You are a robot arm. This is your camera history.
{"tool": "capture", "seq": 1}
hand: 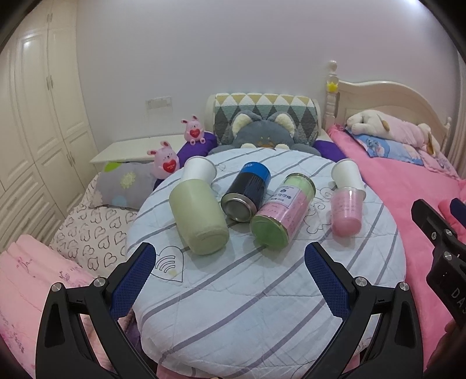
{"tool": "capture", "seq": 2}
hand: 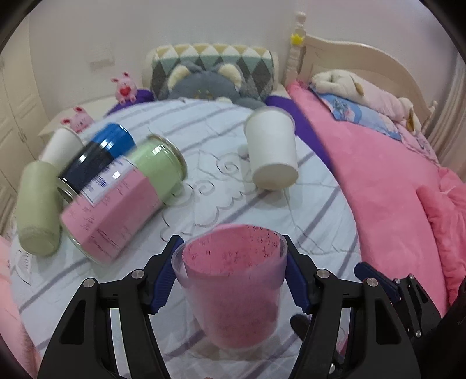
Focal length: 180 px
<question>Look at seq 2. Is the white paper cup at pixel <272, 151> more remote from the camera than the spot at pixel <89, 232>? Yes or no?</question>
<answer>yes</answer>
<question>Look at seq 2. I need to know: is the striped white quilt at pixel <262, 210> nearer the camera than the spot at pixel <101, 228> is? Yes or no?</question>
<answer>no</answer>
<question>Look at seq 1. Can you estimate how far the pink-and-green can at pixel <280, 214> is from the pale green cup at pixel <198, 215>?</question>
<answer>4.4 inches</answer>
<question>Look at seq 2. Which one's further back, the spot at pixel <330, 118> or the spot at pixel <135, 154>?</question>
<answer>the spot at pixel <330, 118></answer>
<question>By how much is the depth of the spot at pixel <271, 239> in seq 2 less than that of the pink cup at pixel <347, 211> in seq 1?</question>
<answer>5.2 inches</answer>
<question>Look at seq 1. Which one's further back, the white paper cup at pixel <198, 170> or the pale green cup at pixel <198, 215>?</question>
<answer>the white paper cup</answer>
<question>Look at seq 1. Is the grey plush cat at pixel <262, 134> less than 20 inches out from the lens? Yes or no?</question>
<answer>no</answer>
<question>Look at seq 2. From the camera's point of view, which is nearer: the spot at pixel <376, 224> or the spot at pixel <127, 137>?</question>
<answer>the spot at pixel <127, 137></answer>
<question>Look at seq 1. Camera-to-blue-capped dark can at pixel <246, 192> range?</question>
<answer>10.9 inches</answer>
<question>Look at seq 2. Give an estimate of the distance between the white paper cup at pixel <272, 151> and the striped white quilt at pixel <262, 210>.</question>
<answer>2.5 inches</answer>
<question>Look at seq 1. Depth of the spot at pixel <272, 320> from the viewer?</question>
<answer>6.6 inches</answer>
